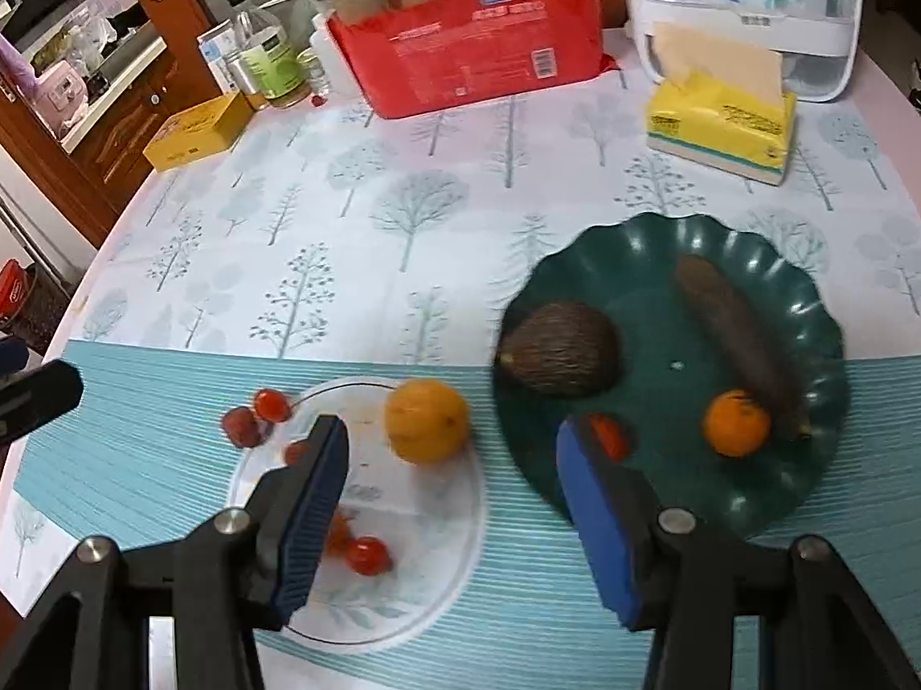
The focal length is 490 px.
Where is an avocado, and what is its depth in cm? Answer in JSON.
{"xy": [563, 352], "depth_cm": 27.0}
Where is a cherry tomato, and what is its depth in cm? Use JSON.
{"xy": [367, 554], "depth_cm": 26.4}
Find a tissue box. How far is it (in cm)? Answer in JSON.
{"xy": [202, 130], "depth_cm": 63.2}
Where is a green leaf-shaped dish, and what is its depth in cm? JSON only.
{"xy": [617, 271], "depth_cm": 34.3}
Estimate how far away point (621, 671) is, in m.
0.203
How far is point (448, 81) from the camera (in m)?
0.507
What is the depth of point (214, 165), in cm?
64.1
